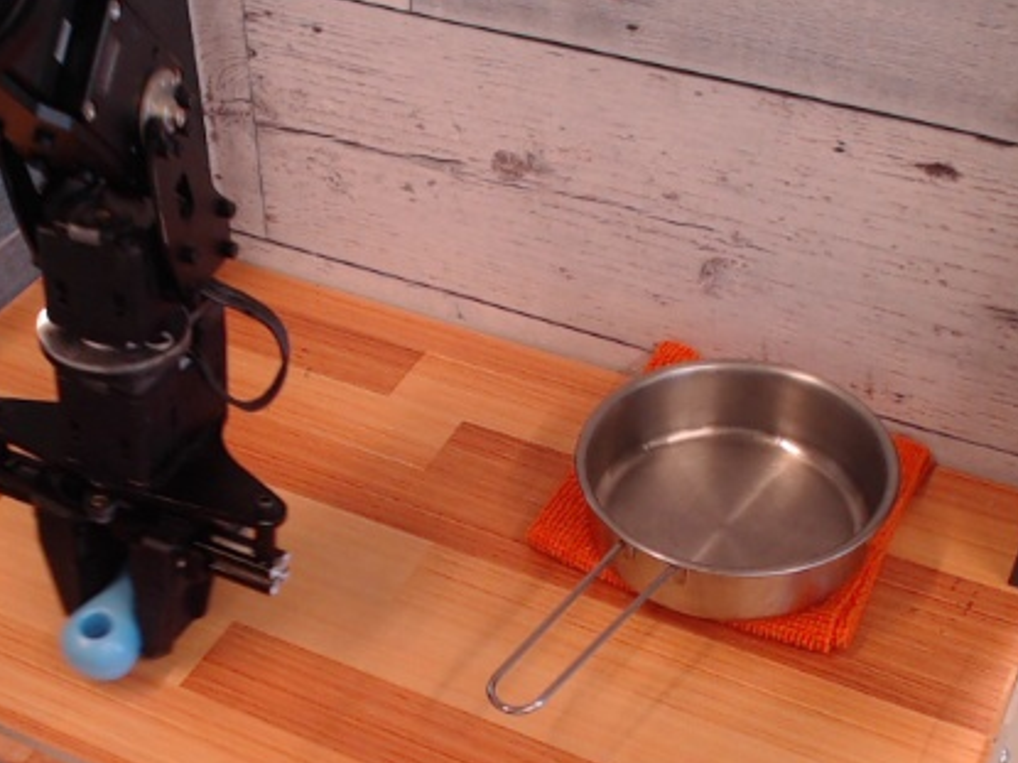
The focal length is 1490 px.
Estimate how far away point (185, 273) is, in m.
0.385
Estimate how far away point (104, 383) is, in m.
0.403
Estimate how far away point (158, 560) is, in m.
0.432
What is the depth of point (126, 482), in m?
0.422
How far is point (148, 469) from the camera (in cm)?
42.0
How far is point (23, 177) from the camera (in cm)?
37.5
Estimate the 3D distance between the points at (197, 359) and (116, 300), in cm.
4.3
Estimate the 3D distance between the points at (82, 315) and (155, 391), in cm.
3.0
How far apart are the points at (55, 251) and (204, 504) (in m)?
0.080
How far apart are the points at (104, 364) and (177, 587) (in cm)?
7.7
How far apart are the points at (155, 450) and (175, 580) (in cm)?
4.0
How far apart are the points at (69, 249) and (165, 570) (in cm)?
9.9
